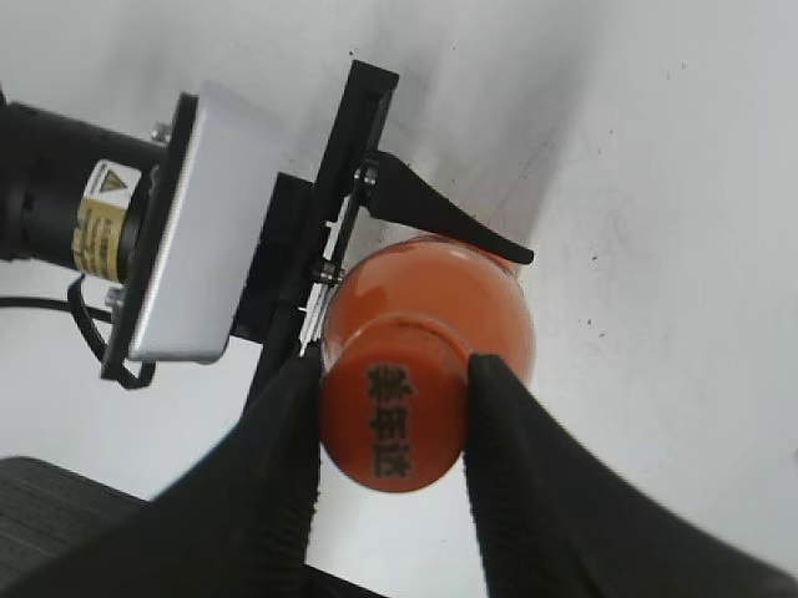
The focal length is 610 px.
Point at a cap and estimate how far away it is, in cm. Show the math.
Pixel: (394, 391)
Edges: (393, 318), (393, 491)
Apparent size = 491 − 318 = 173 px
Real size ≈ 3.3 cm
Depth = focal length × real size ÷ apparent size = 610 × 3.3 ÷ 173 = 11.6 cm
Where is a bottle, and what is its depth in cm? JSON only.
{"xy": [430, 302], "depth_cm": 15.4}
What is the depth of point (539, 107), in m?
0.334
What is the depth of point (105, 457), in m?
0.385
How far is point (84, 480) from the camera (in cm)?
38.6
